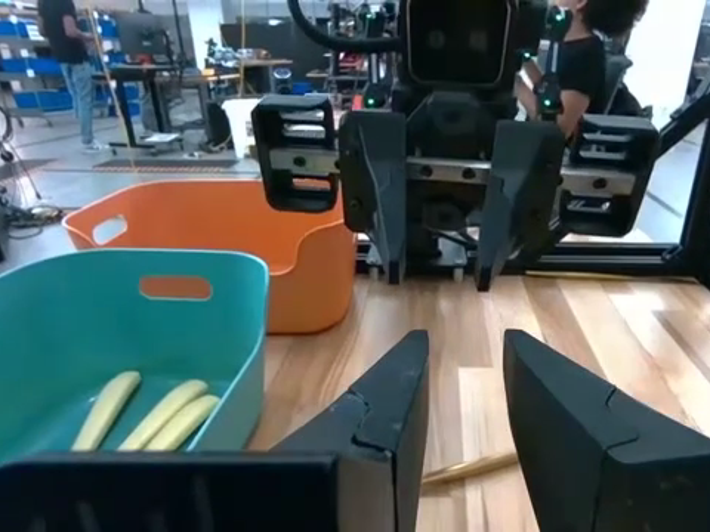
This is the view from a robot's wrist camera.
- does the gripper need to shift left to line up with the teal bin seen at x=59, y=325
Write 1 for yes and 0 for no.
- 1
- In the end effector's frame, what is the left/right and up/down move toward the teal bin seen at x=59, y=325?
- Move 11.7 inches to the left and 4.4 inches down.
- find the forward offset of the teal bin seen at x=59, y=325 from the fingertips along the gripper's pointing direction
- 9.2 inches ahead.
